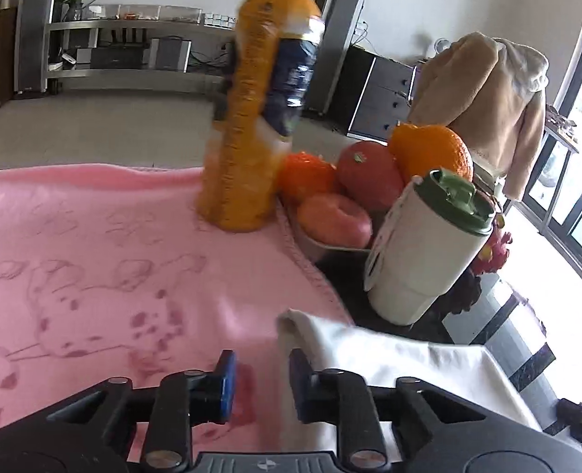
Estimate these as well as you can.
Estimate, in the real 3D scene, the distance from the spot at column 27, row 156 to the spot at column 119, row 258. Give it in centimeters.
roughly 120.4 cm
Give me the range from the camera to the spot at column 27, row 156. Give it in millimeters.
Maybe 1055 mm.
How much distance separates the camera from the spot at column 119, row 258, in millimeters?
Its depth is about 296 mm.
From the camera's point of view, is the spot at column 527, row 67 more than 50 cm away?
Yes.
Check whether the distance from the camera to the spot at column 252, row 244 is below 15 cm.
No.
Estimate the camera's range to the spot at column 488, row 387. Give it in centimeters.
I'd estimate 24.6 cm.
